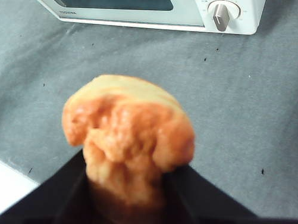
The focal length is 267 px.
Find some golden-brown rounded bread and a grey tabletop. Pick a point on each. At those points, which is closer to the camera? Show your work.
Golden-brown rounded bread: pixel (128, 131), depth ~ 7.8 cm
Grey tabletop: pixel (262, 110), depth ~ 32.5 cm
Compare the depths: 7.8 < 32.5
Closer: golden-brown rounded bread
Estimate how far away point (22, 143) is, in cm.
48.6
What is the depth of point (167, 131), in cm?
8.0
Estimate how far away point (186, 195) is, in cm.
7.5
